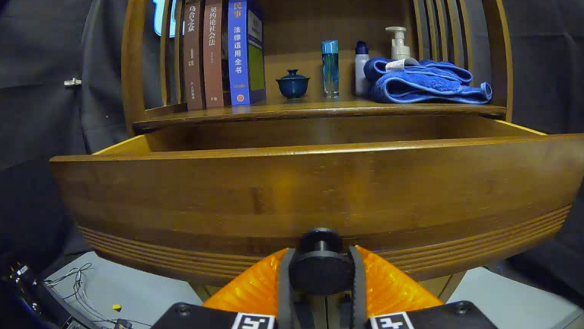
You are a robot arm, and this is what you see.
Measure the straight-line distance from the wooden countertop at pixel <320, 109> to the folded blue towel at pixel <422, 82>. 14.7 centimetres
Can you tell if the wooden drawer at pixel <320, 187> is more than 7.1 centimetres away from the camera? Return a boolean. true
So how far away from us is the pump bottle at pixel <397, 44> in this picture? 43.9 centimetres
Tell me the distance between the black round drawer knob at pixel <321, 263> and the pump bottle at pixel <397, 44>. 52.1 centimetres
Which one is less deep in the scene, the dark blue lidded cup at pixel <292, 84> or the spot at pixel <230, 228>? the spot at pixel <230, 228>
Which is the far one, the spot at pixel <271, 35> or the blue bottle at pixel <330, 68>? the spot at pixel <271, 35>
